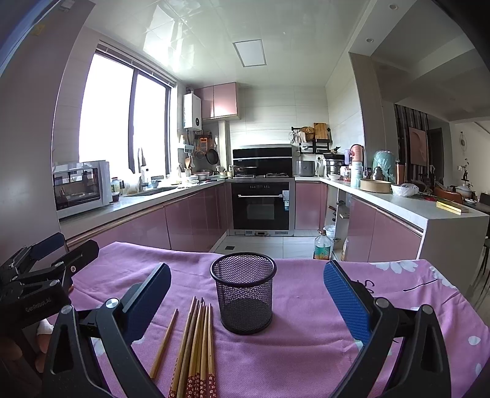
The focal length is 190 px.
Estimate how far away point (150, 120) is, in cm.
181.2
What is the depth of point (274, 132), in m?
2.670
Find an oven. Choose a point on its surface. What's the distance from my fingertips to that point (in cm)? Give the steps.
Where the fingertips would meet: at (247, 263), depth ≈ 12.9 cm
Oven: at (262, 203), depth ≈ 241.1 cm
Forward = object depth - fingertip depth = 241.1 - 12.9 = 228.2 cm
Right of the fingertips ≈ 21.4 cm
Down from the fingertips ≈ -14.2 cm
Distance = sqrt(forward^2 + right^2 + down^2) = sqrt(228.2^2 + 21.4^2 + (-14.2)^2) = 229.6 cm
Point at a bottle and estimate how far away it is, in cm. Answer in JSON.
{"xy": [322, 242], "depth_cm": 166.9}
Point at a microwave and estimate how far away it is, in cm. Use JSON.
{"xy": [94, 194], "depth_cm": 71.4}
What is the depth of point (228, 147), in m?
2.818
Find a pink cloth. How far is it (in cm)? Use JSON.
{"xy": [303, 354], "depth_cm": 18.0}
